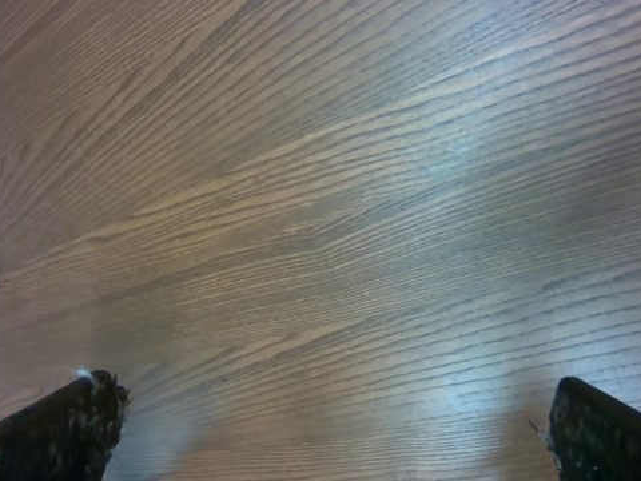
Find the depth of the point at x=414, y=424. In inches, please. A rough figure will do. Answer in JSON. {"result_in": 15}
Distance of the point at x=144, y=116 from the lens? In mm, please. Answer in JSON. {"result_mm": 422}
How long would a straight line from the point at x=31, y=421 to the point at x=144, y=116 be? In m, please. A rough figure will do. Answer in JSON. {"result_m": 0.40}
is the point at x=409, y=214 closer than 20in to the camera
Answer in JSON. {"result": true}
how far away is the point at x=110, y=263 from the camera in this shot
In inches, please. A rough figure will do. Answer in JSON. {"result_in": 20}
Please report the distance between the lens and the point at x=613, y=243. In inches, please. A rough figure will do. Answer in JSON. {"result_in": 11}
